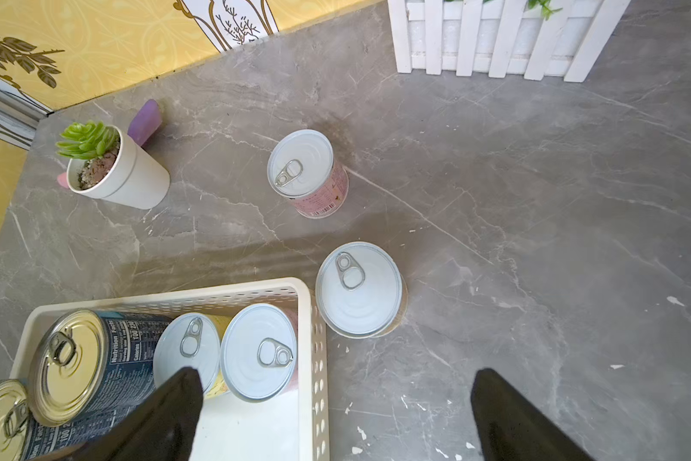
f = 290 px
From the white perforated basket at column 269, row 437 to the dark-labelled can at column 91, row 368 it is 6.7 in.
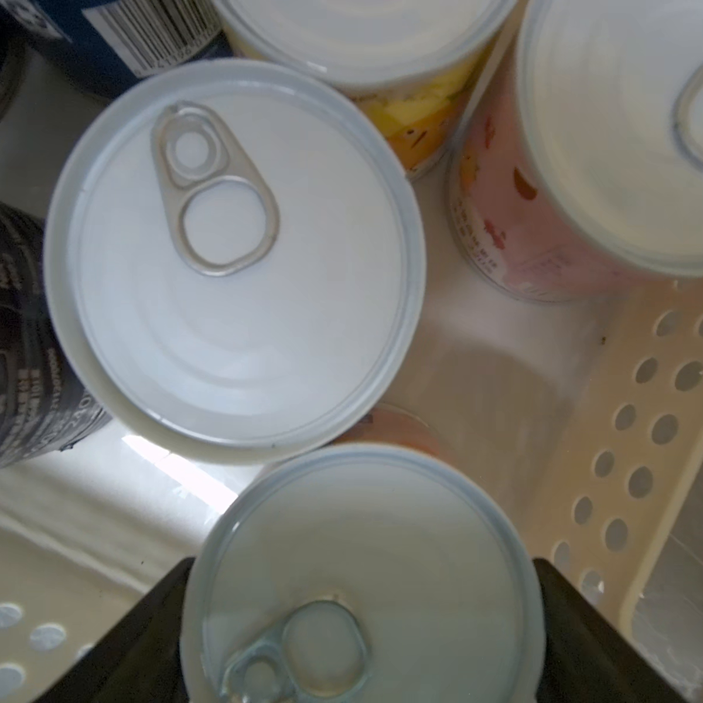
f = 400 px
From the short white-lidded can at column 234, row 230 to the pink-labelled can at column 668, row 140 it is 3.7 in.
